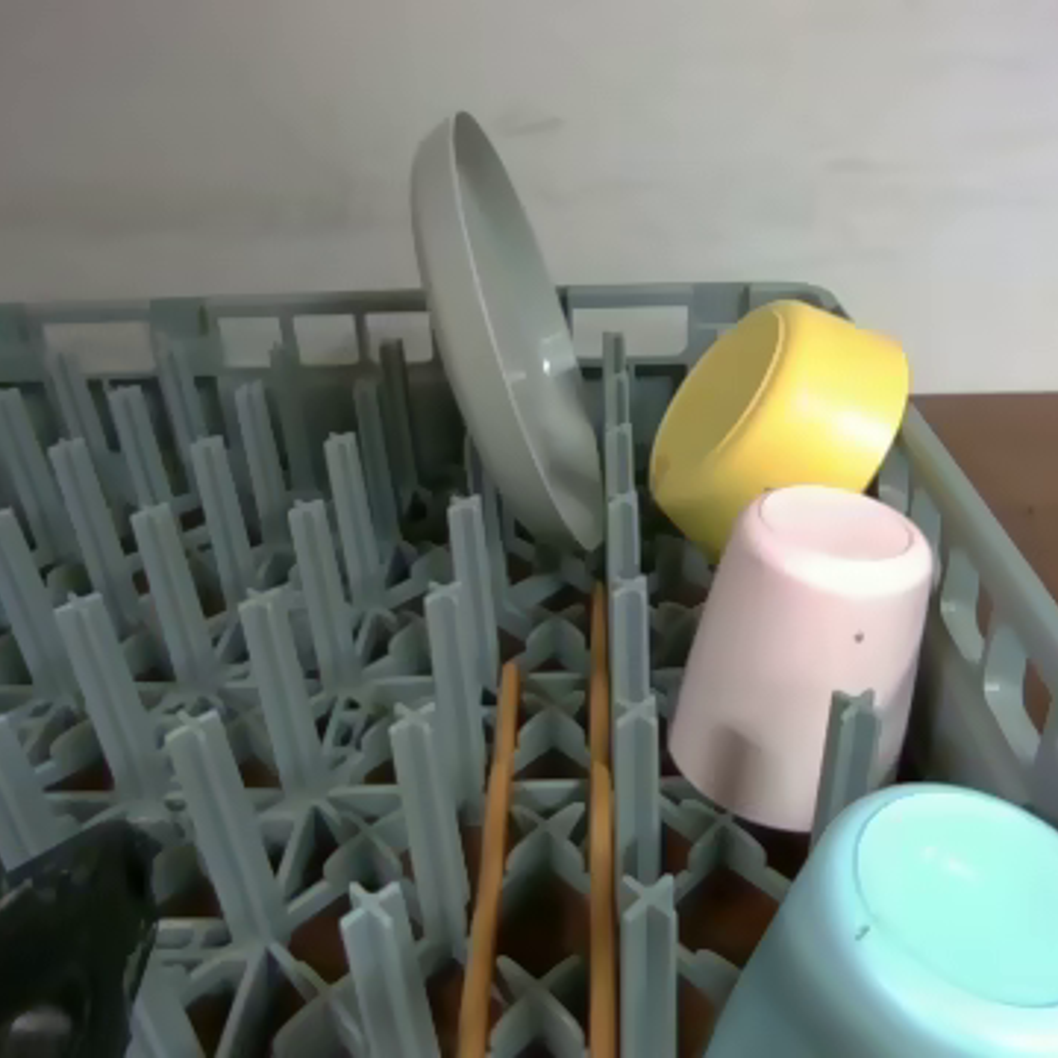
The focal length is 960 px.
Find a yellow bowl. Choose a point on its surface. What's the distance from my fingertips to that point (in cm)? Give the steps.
Where the fingertips would meet: pixel (612, 869), depth ~ 9.5 cm
Yellow bowl: pixel (786, 409), depth ~ 34.0 cm
Ahead = object depth - fingertip depth = 34.0 - 9.5 = 24.5 cm
Right of the fingertips ~ 5.9 cm
Down from the fingertips ~ -7.7 cm
Distance = sqrt(ahead**2 + right**2 + down**2) = sqrt(24.5**2 + 5.9**2 + (-7.7)**2) = 26.4 cm
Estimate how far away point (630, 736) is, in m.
0.290
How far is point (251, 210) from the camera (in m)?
0.565
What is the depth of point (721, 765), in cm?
28.4
